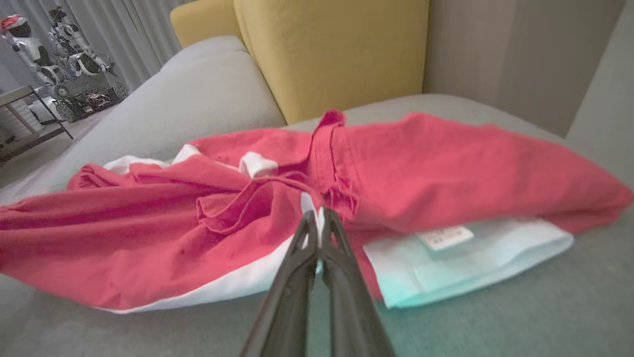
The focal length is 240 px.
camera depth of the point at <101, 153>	20.6 inches
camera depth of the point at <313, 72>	18.0 inches
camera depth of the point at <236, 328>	6.0 inches
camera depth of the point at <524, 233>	6.0 inches
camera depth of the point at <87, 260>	6.7 inches
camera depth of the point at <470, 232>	5.7 inches
